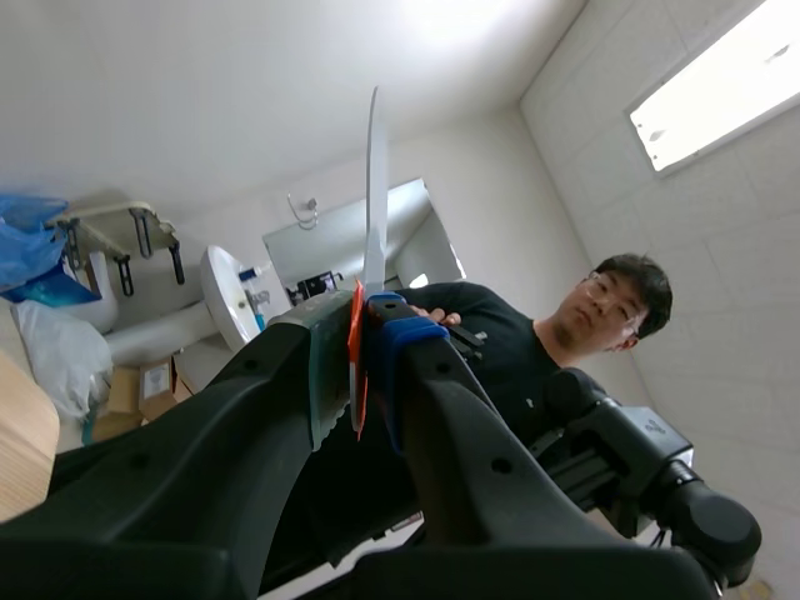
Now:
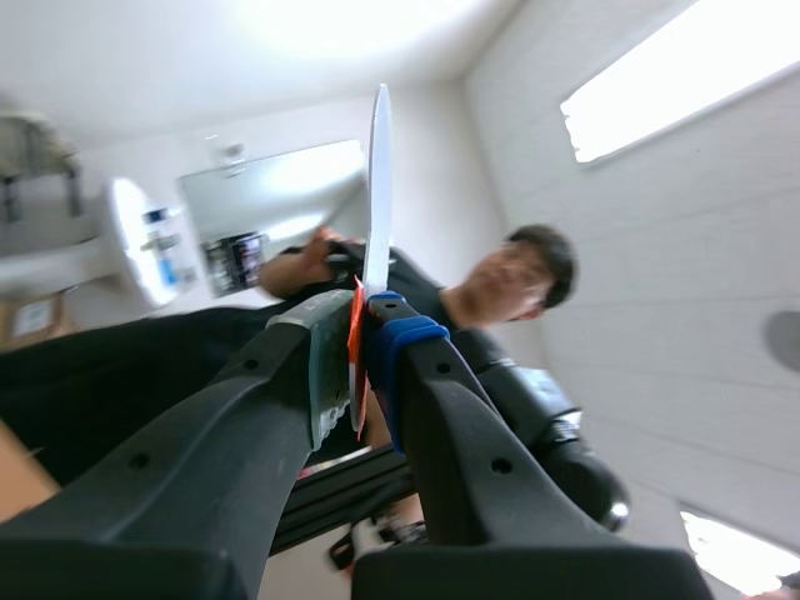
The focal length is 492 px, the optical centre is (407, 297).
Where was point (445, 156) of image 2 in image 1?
[511, 180]
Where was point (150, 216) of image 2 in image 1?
[240, 277]
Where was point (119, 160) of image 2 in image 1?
[210, 228]
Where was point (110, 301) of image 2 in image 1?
[215, 358]
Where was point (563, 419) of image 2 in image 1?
[677, 459]
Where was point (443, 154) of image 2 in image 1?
[508, 178]
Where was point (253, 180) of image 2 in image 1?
[327, 228]
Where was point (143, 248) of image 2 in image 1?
[240, 305]
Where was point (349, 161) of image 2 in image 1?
[417, 198]
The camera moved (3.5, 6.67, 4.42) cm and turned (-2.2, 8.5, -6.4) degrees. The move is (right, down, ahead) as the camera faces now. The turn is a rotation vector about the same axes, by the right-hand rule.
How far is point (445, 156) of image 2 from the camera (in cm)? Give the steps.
Same point in image 1: (511, 180)
Lens distortion: small
Without the rotation = (511, 180) rotated by (2.2, -8.5, 6.4) degrees = (450, 171)
Disparity in y = 171 - 156 = 15 px
Pixels from centre = 171 - 297 = -126 px
Depth = (focal length * move down - pixels from centre * move ahead) / disparity = (492 * 6.67 - (-126) * 4.42) / 15 = (3281.64 - (-556.92)) / 15 = 3838.56 / 15 = 255.9 cm
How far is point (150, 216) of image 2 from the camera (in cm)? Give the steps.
Same point in image 1: (240, 277)
Lens distortion: small
Without the rotation = (240, 277) rotated by (2.2, -8.5, 6.4) degrees = (158, 232)
Disparity in y = 232 - 216 = 16 px
Pixels from centre = 232 - 297 = -65 px
Depth = (focal length * move down - pixels from centre * move ahead) / disparity = (492 * 6.67 - (-65) * 4.42) / 16 = (3281.64 - (-287.3)) / 16 = 3568.94 / 16 = 223.1 cm
